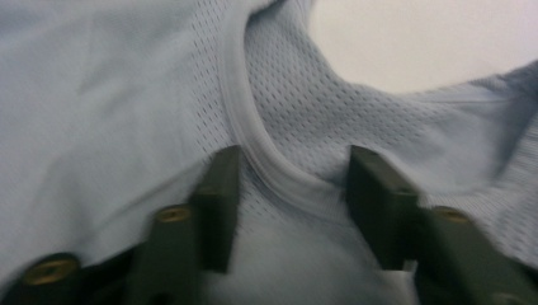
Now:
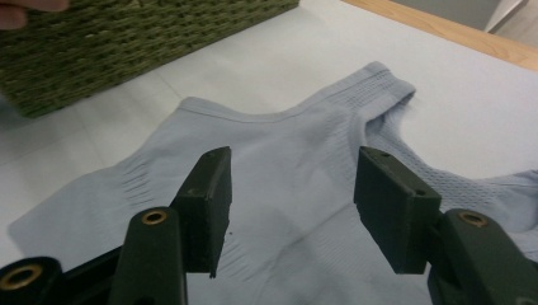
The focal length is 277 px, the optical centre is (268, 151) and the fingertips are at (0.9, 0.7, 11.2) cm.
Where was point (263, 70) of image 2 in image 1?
out of view
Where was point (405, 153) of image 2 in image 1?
[306, 52]
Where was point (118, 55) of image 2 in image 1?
out of view
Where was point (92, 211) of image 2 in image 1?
out of view
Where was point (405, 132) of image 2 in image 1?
[317, 16]
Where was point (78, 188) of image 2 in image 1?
out of view
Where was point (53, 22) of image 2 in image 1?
out of view
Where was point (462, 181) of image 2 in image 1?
[389, 99]
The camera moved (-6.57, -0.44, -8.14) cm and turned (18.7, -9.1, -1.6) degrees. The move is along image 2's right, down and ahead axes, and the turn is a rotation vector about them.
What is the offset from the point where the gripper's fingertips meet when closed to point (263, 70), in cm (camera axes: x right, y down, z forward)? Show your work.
Match in image 1: out of view, so can't triangulate
Depth by eye ≈ 31.1 cm
Right of the camera = (x - centre x) × depth / focal length = (263 - 268) × 31.1 / 277 = -0.6 cm
Down from the camera = (y - centre y) × depth / focal length = (70 - 151) × 31.1 / 277 = -9.1 cm
Offset = (right, down, depth) - fingertips = (-0.6, -9.1, 31.1) - (0.9, 0.7, 11.2) = (-1.5, -9.8, 19.9) cm
Would the fingertips close on that exact spot? no
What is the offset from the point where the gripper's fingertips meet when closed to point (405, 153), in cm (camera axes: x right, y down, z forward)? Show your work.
Match in image 1: (306, 52)
Lens distortion: small
With the camera's turn undone = (306, 52) rotated by (-18.7, 9.1, 1.6) degrees = (350, 146)
Parallax in x = 350 - 405 = -55 px
Pixels from centre = 350 - 268 = 82 px
Depth = (focal length × move right - pixels from centre × move ahead) / parallax = (277 × (-6.57) - 82 × (-8.14)) / (-55) = (-1819.89 - (-667.48)) / (-55) = -1152.41 / (-55) = 21.0 cm
Right of the camera = (x - centre x) × depth / focal length = (405 - 268) × 21.0 / 277 = 10.4 cm
Down from the camera = (y - centre y) × depth / focal length = (153 - 151) × 21.0 / 277 = 0.2 cm
Offset = (right, down, depth) - fingertips = (10.4, 0.2, 21.0) - (0.9, 0.7, 11.2) = (9.5, -0.5, 9.8) cm
Would the fingertips close on that exact spot? no
